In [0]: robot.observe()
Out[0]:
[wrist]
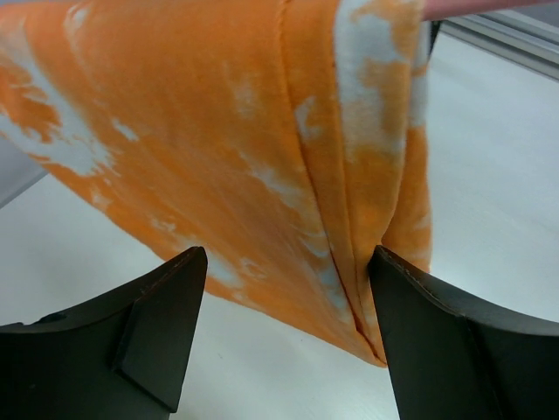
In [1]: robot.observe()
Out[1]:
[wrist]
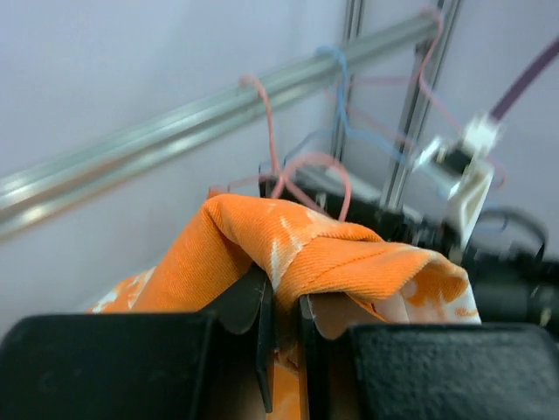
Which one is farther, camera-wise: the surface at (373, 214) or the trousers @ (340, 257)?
surface at (373, 214)
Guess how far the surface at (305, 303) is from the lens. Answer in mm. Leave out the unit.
85
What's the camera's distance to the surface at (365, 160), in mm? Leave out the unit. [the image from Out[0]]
107
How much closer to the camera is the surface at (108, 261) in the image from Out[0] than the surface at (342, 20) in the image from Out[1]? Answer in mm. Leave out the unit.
341
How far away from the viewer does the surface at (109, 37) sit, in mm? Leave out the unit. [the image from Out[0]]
122
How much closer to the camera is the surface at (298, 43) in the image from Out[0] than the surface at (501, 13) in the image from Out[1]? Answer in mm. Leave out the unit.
456
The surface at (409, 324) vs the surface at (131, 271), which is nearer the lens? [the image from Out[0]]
surface at (409, 324)
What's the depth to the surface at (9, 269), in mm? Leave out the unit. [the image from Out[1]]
575
